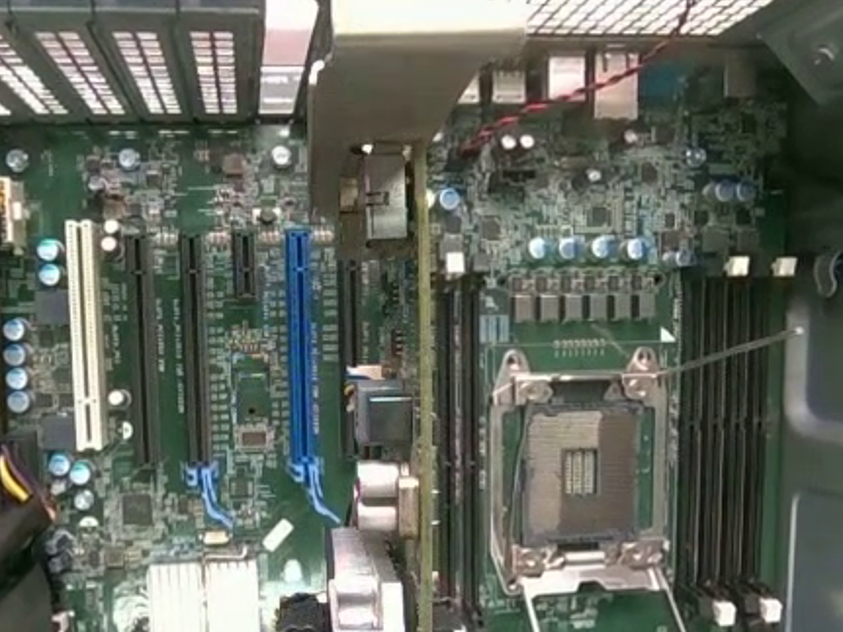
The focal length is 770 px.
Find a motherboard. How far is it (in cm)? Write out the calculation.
Position in the image: (198, 329)
Endpoints: (6, 380), (776, 397)
Size in the image = sqrt((776 - 6)^2 + (397 - 380)^2) = 770 px
Physical size ≈ 31.6 cm
Distance = focal length * physical size / size in the image = 770 * 31.6 / 770 = 31.6 cm
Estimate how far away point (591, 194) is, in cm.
31.3
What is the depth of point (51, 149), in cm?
29.2
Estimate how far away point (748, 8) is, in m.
0.250
